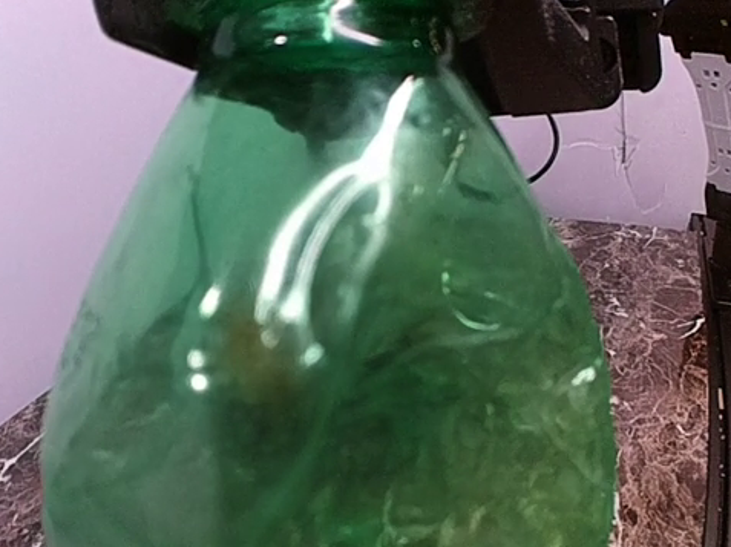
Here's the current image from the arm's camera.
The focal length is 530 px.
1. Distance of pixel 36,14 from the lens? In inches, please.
About 21.2 in from the camera.
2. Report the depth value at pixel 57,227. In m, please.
Around 0.610 m.
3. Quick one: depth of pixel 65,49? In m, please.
About 0.587 m from the camera.
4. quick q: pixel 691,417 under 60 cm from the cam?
yes
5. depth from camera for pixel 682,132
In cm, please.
Approximately 73.5 cm.
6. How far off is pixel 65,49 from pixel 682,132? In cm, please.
Roughly 93.2 cm.
